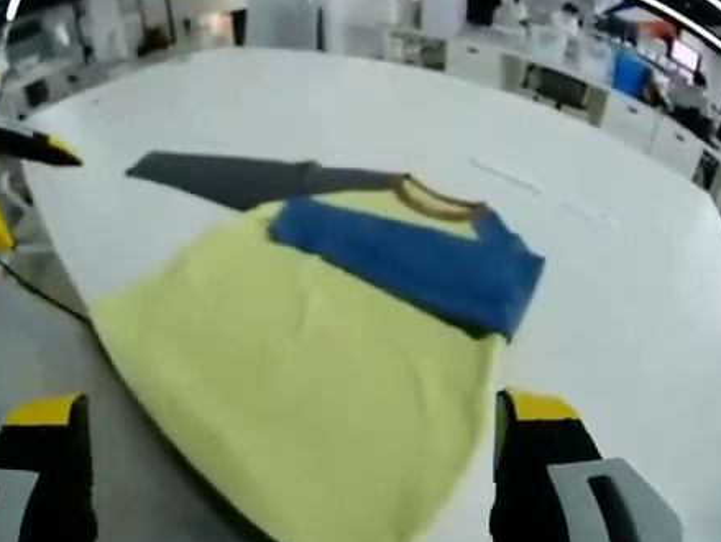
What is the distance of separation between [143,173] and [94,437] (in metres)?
0.46

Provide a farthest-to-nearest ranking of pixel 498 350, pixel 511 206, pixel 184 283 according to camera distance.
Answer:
1. pixel 511 206
2. pixel 184 283
3. pixel 498 350

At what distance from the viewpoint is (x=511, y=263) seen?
38.1 cm

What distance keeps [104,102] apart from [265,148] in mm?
854

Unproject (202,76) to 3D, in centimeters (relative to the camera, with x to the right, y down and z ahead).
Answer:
(-52.5, -68.2, 98.6)

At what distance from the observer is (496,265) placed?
0.38m

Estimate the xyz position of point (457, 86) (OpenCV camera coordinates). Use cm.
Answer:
(31.8, -54.4, 92.7)

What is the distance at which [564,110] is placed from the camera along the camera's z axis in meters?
2.55

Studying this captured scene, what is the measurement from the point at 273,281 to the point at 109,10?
6544mm

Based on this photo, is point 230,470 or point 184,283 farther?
point 184,283

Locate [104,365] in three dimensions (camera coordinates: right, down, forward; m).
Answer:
(-0.232, 0.095, 0.252)

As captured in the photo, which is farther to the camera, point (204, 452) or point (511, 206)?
point (511, 206)

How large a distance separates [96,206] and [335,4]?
2.71 m

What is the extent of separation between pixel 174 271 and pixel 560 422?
37.0 centimetres

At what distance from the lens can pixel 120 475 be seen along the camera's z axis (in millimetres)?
188

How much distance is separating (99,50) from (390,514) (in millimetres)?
6576

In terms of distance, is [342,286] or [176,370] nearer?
[176,370]

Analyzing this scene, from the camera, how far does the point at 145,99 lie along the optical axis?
2.713 ft

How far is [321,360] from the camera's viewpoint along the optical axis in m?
0.29

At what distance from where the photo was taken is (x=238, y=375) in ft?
0.88

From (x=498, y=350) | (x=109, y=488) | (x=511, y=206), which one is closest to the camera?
(x=109, y=488)

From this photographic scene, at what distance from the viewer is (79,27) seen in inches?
123.50

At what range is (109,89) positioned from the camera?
3.273 ft
